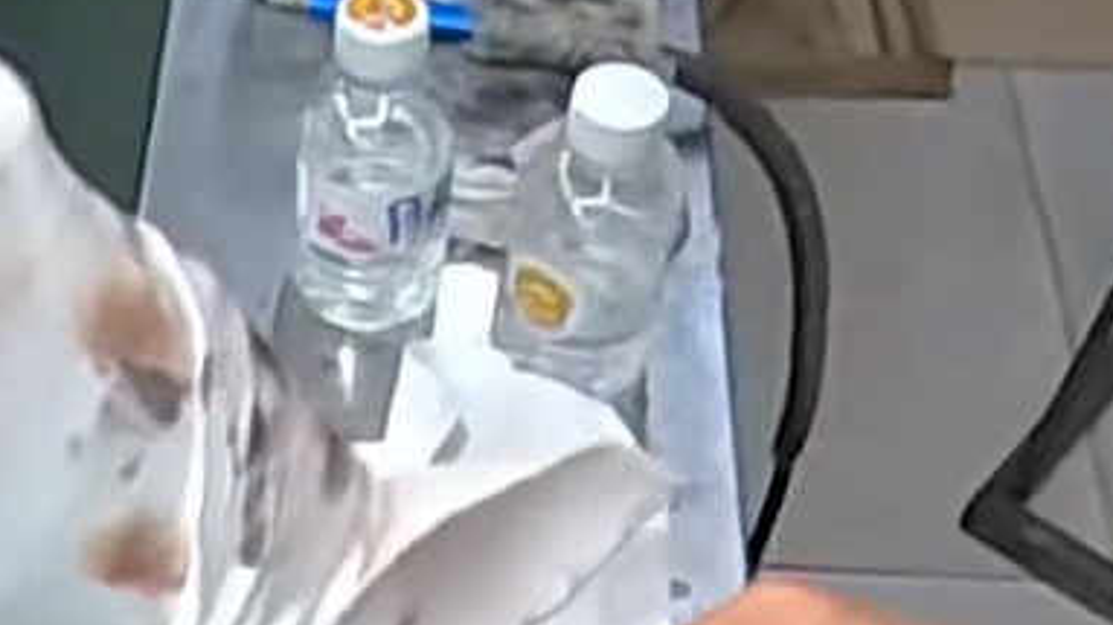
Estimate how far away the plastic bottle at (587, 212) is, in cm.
74.9
